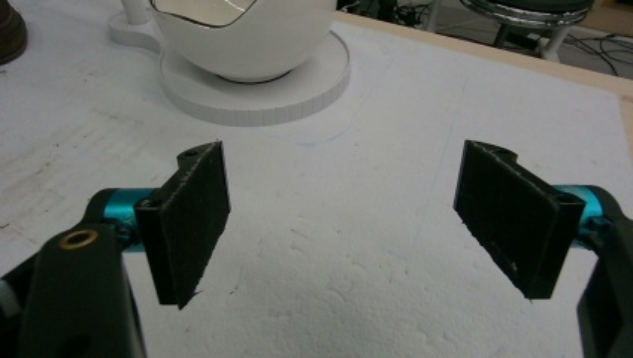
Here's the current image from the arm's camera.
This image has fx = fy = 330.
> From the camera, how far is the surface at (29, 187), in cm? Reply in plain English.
The distance between the lens and the surface at (29, 187) is 19.9cm.
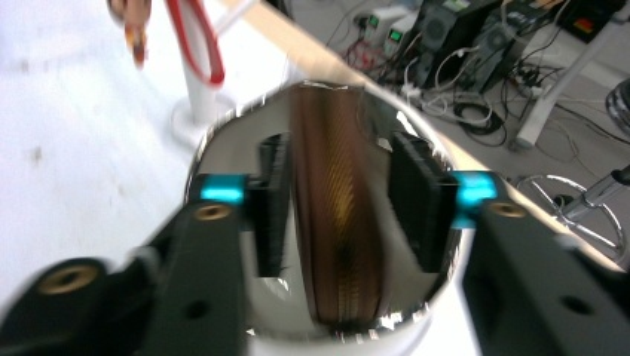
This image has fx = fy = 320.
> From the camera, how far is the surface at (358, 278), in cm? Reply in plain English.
The distance between the lens and the surface at (358, 278) is 11.0cm.
